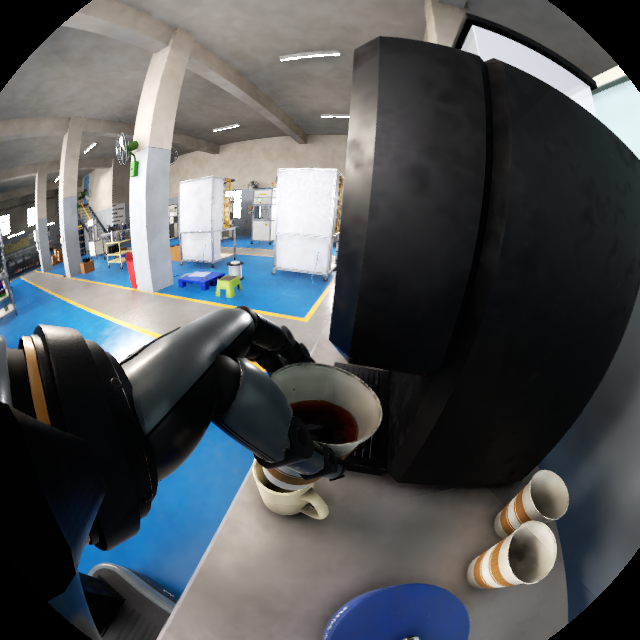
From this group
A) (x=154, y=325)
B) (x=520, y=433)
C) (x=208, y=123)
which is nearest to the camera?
(x=520, y=433)

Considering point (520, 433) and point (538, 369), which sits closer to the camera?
point (538, 369)

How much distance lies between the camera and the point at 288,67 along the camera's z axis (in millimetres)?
2965

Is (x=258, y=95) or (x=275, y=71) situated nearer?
(x=275, y=71)

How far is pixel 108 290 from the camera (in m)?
3.078

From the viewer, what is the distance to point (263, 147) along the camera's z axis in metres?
8.344

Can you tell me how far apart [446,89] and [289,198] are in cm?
393.6

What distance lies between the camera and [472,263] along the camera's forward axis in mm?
161

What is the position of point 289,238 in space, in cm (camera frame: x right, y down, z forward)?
(-52.1, -139.2, 385.8)

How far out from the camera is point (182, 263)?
182.47 inches

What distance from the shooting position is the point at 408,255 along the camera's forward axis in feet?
0.566

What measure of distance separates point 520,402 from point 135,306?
12.036ft

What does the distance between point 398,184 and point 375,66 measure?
0.115m

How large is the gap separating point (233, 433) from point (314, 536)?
0.298m

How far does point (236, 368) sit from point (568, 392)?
36.9cm

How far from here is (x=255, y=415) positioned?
8.1 cm

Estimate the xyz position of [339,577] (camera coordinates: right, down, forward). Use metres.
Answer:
(0.025, 0.331, 0.173)

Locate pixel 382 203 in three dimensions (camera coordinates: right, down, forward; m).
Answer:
(0.048, -0.089, 0.161)

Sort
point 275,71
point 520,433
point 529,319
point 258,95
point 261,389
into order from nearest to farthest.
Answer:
1. point 261,389
2. point 529,319
3. point 520,433
4. point 275,71
5. point 258,95

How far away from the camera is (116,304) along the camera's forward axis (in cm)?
258.0

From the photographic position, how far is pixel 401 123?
12.9 cm

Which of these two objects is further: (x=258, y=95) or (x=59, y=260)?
(x=59, y=260)

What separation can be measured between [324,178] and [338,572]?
4.024m
